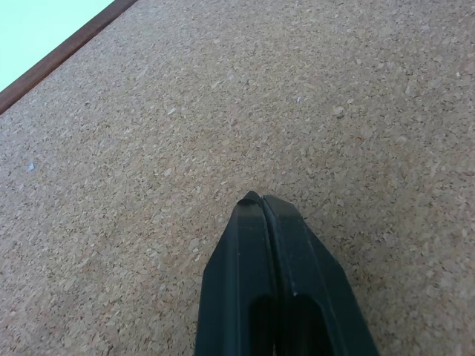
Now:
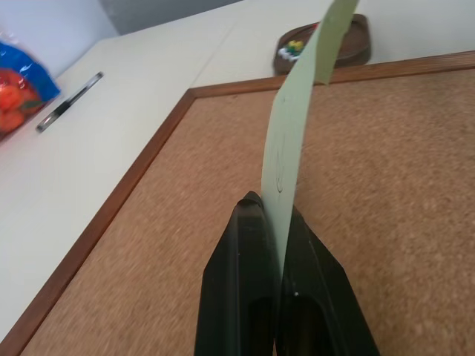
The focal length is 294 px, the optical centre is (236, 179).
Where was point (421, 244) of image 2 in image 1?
[414, 21]
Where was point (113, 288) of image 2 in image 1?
[141, 31]
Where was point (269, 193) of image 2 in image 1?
moved
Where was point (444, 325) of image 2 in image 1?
[401, 67]
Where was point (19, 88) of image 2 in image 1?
out of view
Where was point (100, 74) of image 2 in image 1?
out of view
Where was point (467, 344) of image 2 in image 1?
[411, 77]
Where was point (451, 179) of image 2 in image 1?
out of view
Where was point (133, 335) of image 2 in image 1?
[151, 57]
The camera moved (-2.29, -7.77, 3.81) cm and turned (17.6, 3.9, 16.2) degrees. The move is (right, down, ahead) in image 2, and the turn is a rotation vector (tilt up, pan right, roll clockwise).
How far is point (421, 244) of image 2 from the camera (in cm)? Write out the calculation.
Match in image 1: (414, 21)
Lens distortion: small
With the camera's turn undone = (414, 21) rotated by (-17.6, -3.9, -16.2) degrees = (337, 93)
Parallax in y = 93 - 244 = -151 px
Pixels from centre = 93 - 179 = -86 px
Depth = (focal length · move down - pixels from centre · move ahead) / parallax = (294 · (-7.77) - (-86) · 3.81) / (-151) = (-2284.38 - (-327.66)) / (-151) = -1956.72 / (-151) = 13.0 cm
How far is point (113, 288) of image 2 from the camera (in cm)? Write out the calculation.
Match in image 1: (141, 31)
Lens distortion: small
With the camera's turn undone = (141, 31) rotated by (-17.6, -3.9, -16.2) degrees = (104, 160)
Parallax in y = 160 - 288 = -128 px
Pixels from centre = 160 - 179 = -19 px
Depth = (focal length · move down - pixels from centre · move ahead) / parallax = (294 · (-7.77) - (-19) · 3.81) / (-128) = (-2284.38 - (-72.39)) / (-128) = -2211.99 / (-128) = 17.3 cm
